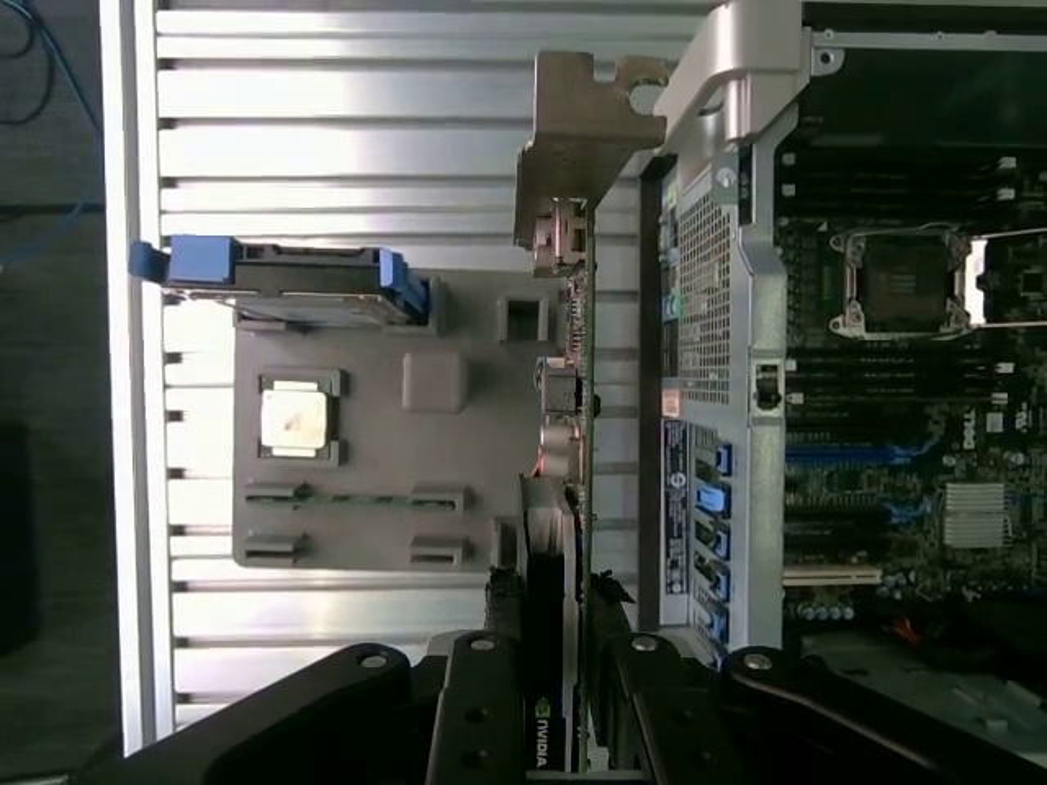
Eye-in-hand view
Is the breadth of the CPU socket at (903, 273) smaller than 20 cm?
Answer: Yep.
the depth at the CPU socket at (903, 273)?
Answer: 43.4 cm.
